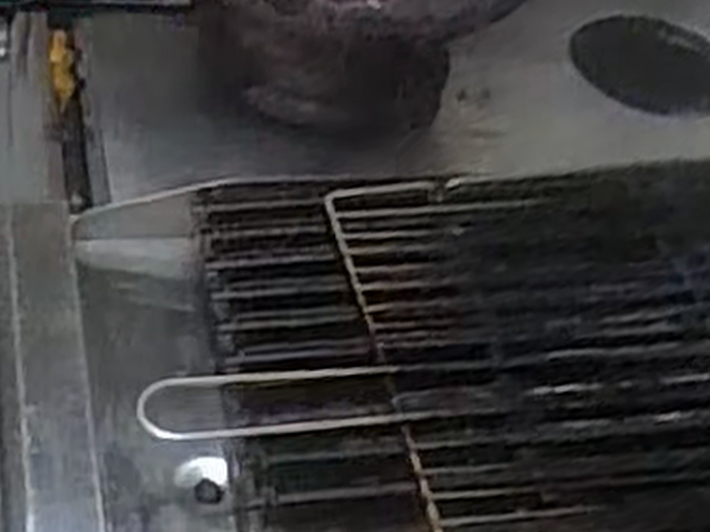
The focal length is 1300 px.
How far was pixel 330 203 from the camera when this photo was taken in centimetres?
79.5

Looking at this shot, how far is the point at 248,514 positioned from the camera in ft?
2.12

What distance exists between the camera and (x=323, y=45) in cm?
108.4

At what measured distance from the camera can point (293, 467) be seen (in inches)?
26.06

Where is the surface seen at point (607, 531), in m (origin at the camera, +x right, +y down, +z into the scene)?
(0.121, 0.129, 0.647)

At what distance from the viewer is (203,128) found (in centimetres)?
114.3

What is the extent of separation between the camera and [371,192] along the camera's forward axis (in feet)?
2.66

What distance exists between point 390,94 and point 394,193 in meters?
0.35

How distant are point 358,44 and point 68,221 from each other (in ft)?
1.22

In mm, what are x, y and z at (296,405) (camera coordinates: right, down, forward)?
(-31, 74, 688)

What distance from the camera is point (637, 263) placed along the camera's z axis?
0.80 meters

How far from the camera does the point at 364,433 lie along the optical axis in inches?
26.67

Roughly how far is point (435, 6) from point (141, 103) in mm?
274

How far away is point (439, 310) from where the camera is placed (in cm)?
74.9

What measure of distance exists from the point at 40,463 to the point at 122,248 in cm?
18.7

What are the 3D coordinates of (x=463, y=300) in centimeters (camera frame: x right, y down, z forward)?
(5.9, 2.1, 75.7)

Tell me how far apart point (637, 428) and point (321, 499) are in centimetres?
17.4
